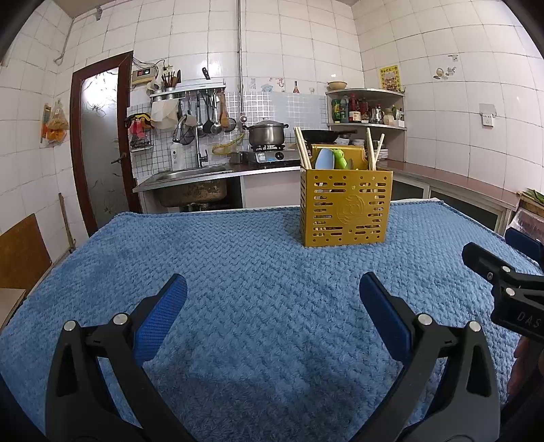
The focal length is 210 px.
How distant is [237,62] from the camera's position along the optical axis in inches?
54.03

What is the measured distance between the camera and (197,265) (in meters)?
0.300

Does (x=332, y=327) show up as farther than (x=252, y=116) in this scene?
No

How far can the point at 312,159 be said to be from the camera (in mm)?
366

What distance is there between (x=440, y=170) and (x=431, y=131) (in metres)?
0.344

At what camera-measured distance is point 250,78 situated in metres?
1.456

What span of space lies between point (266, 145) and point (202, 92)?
0.686m

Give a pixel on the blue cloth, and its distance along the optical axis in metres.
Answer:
[238, 258], 0.320 metres

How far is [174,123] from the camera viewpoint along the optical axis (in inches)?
50.81

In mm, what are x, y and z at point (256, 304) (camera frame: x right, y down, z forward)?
(-17, 101, 226)

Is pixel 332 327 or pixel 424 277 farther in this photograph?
pixel 424 277

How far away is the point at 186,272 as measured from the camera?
0.928 feet

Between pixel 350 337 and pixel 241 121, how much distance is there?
62.94 inches

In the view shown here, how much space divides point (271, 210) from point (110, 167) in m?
1.631

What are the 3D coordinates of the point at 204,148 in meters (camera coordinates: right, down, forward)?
(-0.513, -0.517, 1.482)

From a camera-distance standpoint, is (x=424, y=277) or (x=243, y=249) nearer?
(x=424, y=277)

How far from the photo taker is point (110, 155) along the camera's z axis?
1310mm

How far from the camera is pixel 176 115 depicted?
133.0cm
